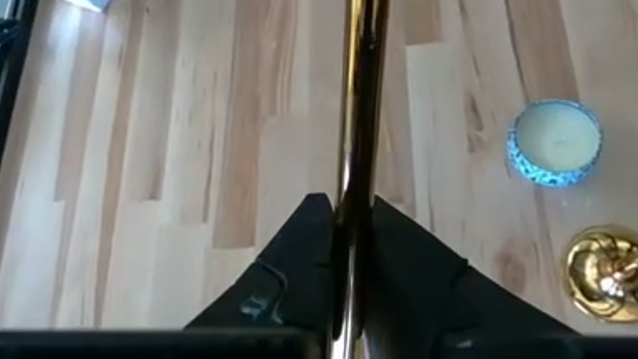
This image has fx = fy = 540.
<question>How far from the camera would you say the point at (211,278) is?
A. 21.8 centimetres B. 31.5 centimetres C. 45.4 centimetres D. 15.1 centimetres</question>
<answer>C. 45.4 centimetres</answer>
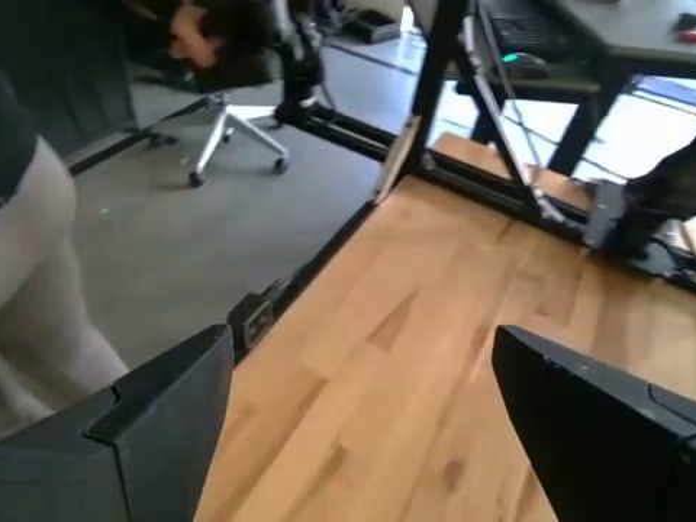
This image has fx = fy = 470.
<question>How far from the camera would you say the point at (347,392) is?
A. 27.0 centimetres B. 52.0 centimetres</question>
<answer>B. 52.0 centimetres</answer>
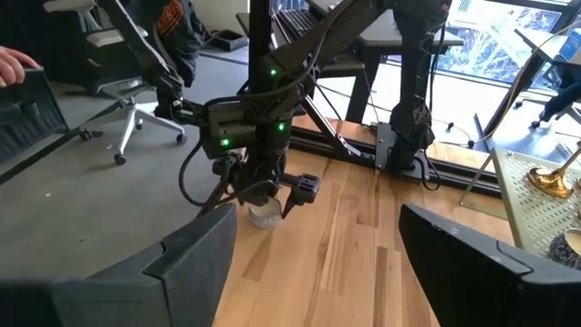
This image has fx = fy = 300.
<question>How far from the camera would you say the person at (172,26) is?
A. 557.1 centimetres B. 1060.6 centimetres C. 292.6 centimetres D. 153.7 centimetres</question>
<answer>D. 153.7 centimetres</answer>
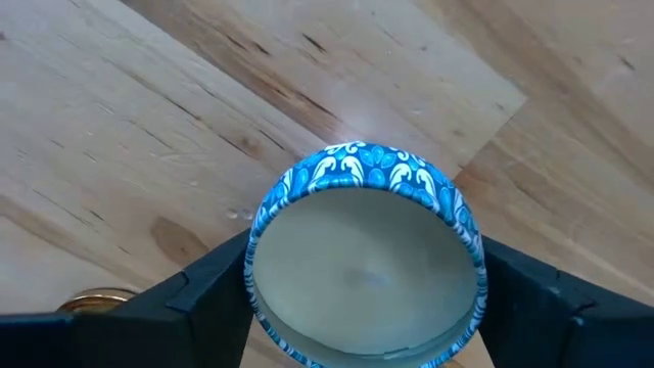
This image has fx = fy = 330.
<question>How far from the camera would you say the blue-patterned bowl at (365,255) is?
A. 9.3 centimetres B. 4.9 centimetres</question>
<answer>A. 9.3 centimetres</answer>
